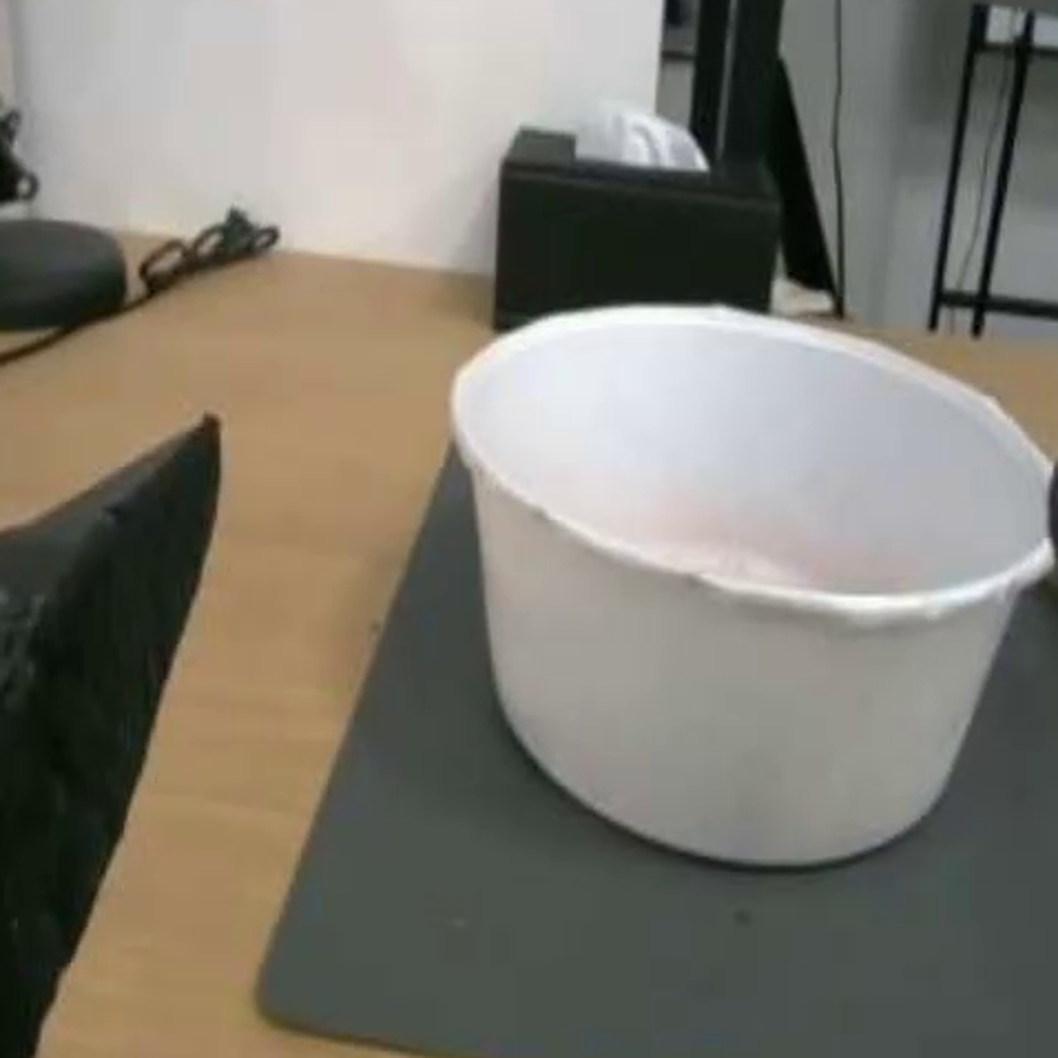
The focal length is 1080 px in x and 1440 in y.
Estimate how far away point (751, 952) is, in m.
0.333
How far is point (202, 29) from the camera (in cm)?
83.6
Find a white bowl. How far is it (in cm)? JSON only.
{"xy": [766, 536], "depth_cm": 50.7}
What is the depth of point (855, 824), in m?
0.354
